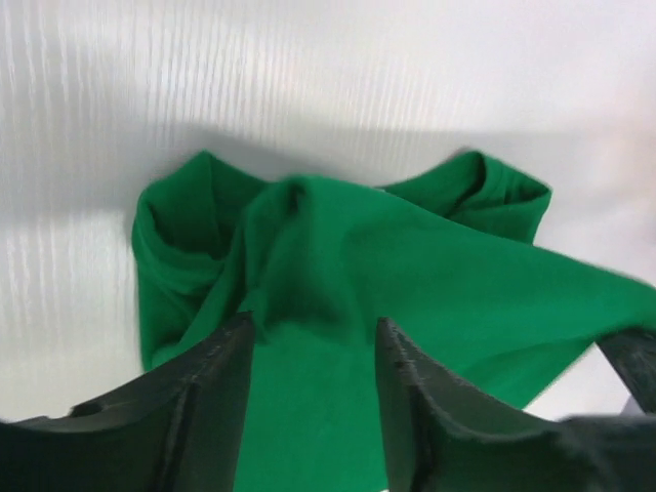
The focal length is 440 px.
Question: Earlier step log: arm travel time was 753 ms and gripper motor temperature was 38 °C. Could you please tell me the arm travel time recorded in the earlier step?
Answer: The arm travel time recorded was 753 ms.

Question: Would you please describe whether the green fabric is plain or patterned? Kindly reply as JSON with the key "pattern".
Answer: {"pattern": "plain"}

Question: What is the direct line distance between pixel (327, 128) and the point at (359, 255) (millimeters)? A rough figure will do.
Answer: 60 millimeters

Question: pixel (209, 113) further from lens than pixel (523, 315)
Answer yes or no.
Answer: no

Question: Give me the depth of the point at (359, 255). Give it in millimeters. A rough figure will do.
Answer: 207 millimeters

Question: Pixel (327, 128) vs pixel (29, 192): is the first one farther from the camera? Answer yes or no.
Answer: yes

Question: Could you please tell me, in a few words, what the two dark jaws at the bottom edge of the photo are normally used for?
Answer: Gripping and holding objects

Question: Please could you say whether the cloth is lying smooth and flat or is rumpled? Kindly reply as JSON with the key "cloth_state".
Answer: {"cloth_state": "rumpled"}

